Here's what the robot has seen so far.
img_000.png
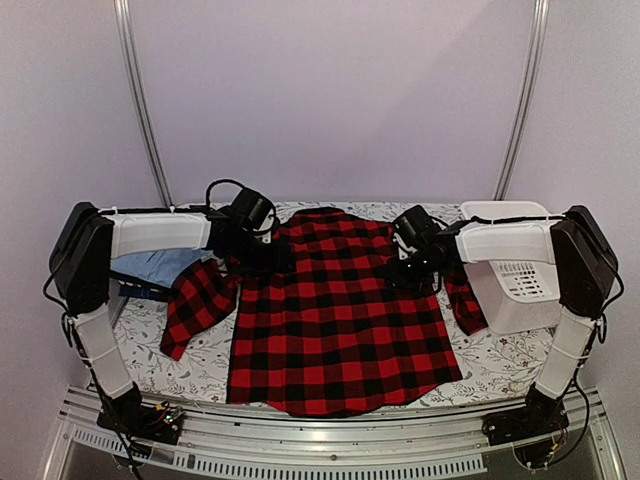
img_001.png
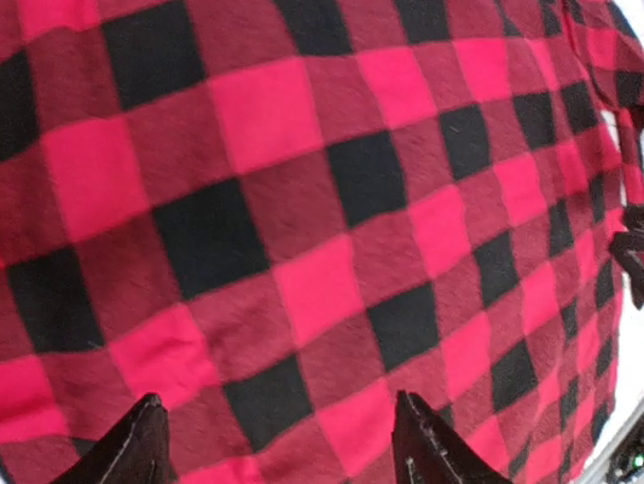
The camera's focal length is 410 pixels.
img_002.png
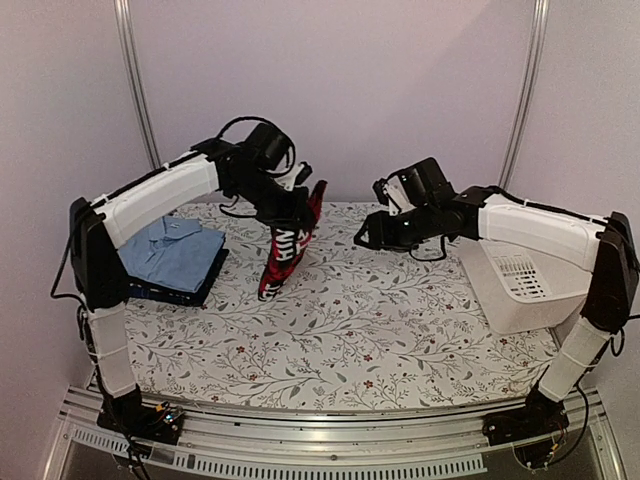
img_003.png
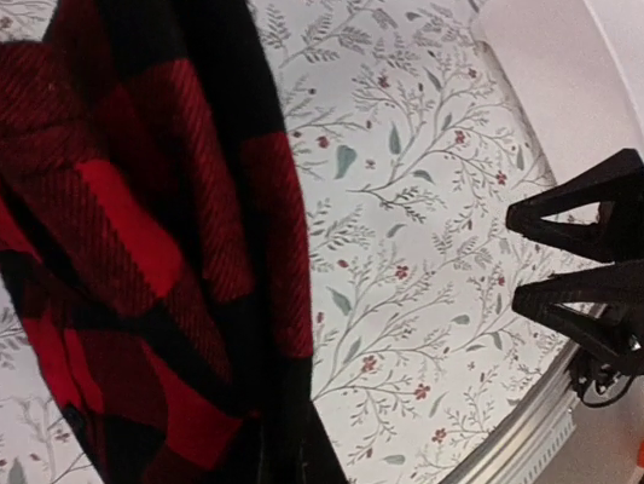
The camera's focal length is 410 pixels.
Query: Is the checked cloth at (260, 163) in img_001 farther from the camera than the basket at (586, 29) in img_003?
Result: no
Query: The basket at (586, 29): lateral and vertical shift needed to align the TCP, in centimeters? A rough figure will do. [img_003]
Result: right 29, then up 11
